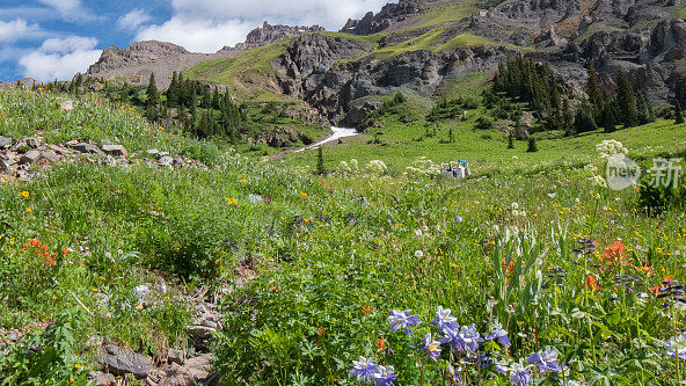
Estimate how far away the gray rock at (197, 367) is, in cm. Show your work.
Edges: (182, 366), (211, 366)
True size: about 25.6 cm
Size in pixels = 211 - 182 = 29 px
Focal length: about 430 px
Depth = focal length * true size / size in pixels = 430 * 25.6 / 29 = 379.6 cm
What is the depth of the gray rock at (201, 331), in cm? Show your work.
Edges: (186, 329), (215, 332)
True size: about 29.2 cm
Size in pixels = sqrt((215 - 186)^2 + (332 - 329)^2) = 29 px
Depth = focal length * true size / size in pixels = 430 * 29.2 / 29 = 433.0 cm
